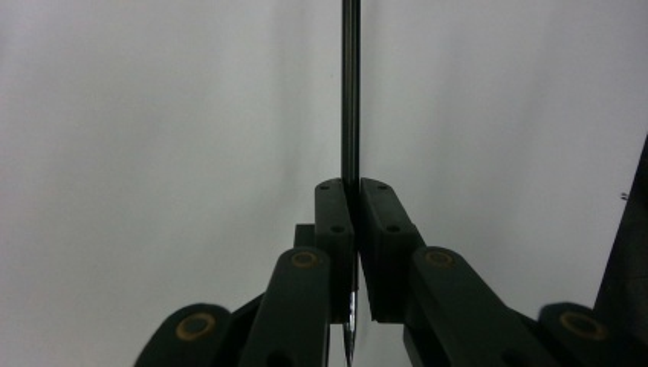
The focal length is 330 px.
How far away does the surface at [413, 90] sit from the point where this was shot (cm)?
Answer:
13.9 cm
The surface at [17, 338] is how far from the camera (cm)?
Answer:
12.8 cm
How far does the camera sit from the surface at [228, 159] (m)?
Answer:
0.134 m
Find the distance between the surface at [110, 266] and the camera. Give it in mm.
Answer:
130 mm
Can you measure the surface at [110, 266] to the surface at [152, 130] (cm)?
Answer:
5.6 cm
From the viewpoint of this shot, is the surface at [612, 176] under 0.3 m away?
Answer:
yes
